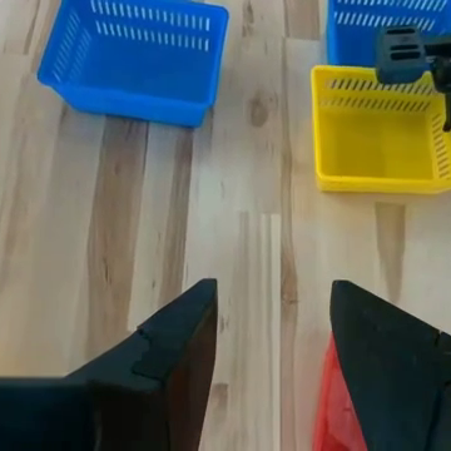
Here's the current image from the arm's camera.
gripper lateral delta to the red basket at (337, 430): right 67 millimeters
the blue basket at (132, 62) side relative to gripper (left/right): left
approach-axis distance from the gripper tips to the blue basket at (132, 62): 365 millimeters
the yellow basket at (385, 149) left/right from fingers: right 137 millimeters
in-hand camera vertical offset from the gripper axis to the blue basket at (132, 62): up 76 millimeters
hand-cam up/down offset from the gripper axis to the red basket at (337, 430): down 218 millimeters
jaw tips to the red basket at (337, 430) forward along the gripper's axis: 164 millimeters
